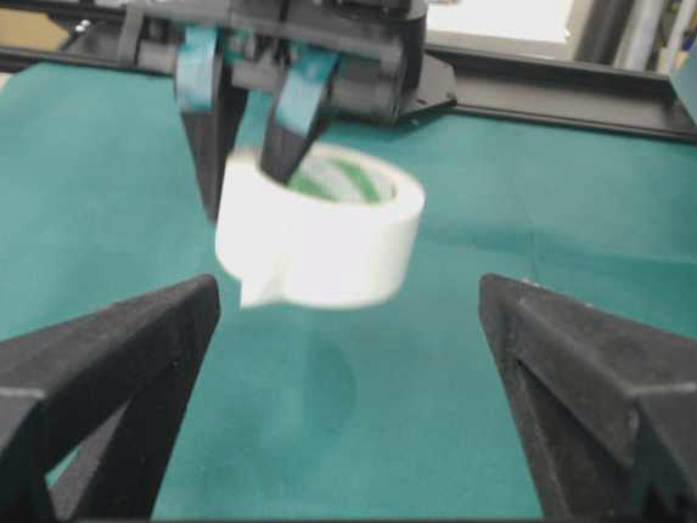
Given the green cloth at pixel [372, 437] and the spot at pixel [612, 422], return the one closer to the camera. spot at pixel [612, 422]
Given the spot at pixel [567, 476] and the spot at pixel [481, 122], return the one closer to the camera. spot at pixel [567, 476]
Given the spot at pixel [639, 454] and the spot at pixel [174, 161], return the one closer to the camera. spot at pixel [639, 454]
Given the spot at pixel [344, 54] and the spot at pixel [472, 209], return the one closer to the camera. spot at pixel [344, 54]
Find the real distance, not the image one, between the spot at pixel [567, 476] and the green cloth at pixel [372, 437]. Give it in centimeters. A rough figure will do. 31
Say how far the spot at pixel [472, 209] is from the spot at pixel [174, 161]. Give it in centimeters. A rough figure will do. 24
